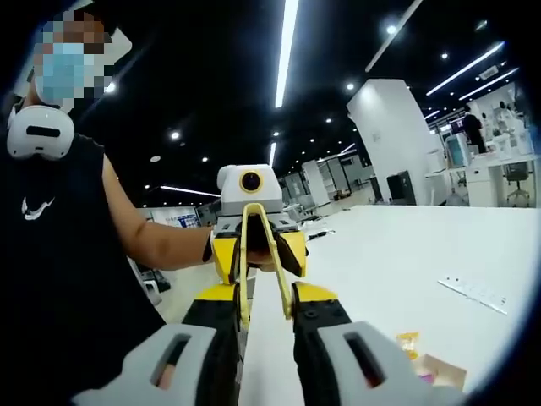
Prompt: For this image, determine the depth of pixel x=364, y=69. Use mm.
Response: 2109 millimeters

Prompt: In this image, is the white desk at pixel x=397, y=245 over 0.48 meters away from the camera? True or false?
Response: True

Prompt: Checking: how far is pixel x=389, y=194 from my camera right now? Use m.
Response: 2.768 meters

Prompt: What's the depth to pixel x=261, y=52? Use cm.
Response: 168.2 centimeters

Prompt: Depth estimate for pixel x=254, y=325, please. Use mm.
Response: 498 millimeters

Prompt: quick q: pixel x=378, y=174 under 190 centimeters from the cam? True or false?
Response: False

